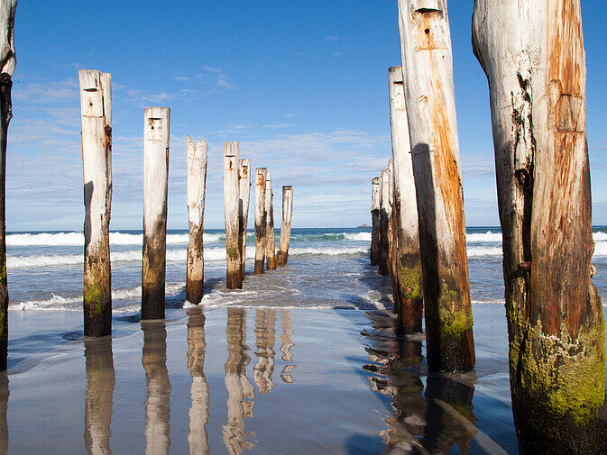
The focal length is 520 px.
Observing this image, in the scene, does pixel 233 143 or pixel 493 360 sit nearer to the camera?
pixel 493 360

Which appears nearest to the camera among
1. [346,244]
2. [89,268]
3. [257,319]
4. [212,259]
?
[89,268]

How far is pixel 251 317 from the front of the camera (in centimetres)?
819

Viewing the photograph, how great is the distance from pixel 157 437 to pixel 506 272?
2171mm

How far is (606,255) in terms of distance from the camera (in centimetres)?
2388

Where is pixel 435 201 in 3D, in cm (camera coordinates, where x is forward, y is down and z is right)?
(432, -22, 110)

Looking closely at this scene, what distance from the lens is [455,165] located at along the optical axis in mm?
4359

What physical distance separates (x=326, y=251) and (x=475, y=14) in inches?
1154

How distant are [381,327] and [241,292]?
5.60 meters

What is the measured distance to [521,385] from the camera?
242 cm

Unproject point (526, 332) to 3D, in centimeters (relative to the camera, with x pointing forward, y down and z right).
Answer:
(235, 48, 101)

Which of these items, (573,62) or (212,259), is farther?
(212,259)

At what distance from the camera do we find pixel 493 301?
33.1 feet

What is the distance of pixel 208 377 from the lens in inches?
174

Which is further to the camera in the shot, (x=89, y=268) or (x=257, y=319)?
(x=257, y=319)

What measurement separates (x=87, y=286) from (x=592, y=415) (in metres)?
5.93

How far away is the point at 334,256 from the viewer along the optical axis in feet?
93.0

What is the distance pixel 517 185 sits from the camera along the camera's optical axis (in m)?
2.36

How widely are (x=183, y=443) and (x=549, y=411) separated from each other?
194cm

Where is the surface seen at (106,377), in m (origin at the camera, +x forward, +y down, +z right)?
(4.49, 1.32, -1.71)

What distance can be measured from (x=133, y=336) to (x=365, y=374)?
3375 mm

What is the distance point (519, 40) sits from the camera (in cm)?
230

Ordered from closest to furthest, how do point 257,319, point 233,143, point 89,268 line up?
point 89,268, point 257,319, point 233,143
